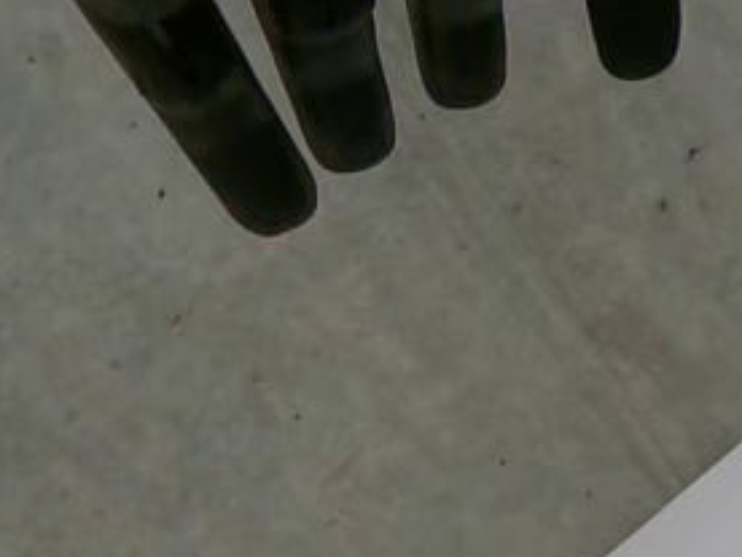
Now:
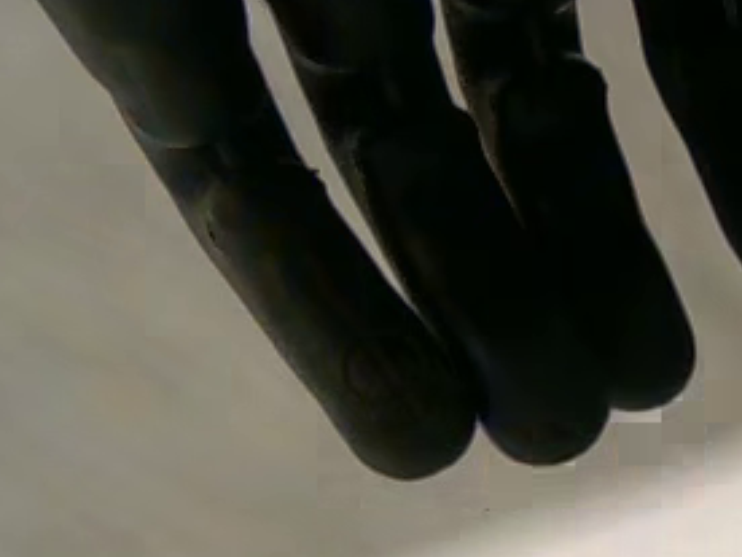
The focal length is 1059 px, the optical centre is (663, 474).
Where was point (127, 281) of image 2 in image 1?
[27, 500]
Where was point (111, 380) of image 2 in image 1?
out of view
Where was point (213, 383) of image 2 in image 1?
out of view
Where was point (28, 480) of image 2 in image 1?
out of view
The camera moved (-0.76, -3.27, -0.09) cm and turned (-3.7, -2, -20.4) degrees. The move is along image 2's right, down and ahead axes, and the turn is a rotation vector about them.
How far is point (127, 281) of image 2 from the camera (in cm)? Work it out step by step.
Match in image 1: (27, 500)
Lens distortion: small
With the camera's turn undone = (27, 500) rotated by (3.7, 2, 20.4) degrees = (113, 219)
Shift in y = 219 − 281 = -62 px
Pixels from centre = 219 − 474 = -255 px
Depth = (focal length × move down − pixels from centre × move ahead) ÷ shift = (1059 × (-3.27) − (-255) × (-0.09)) ÷ (-62) = (-3462.93 − 22.95) ÷ (-62) = -3485.88 ÷ (-62) = 56.2 cm
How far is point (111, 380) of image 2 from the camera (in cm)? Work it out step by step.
Match in image 1: out of view, so can't triangulate
Depth by eye ≈ 57.2 cm
